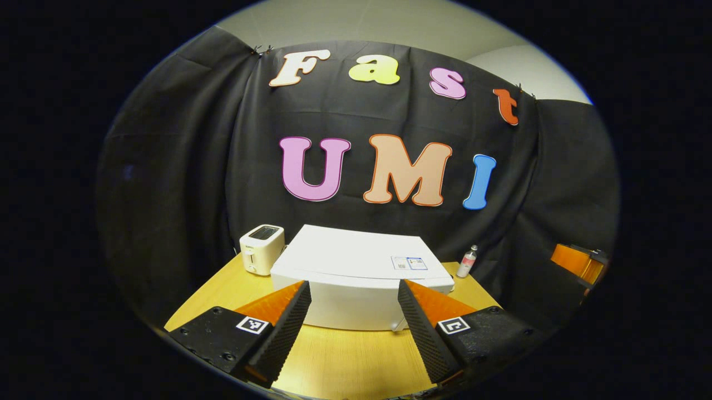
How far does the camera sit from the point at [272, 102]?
63 cm.
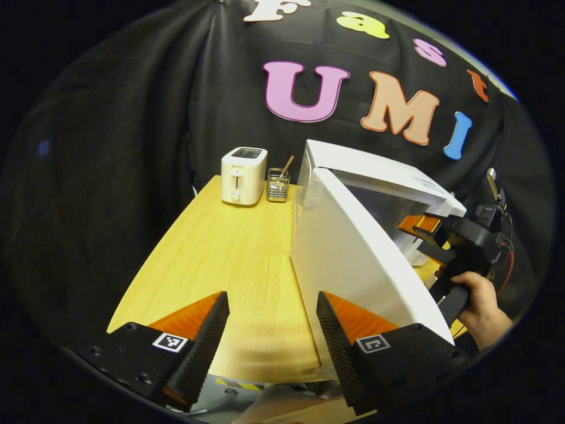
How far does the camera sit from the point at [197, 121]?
60 cm.
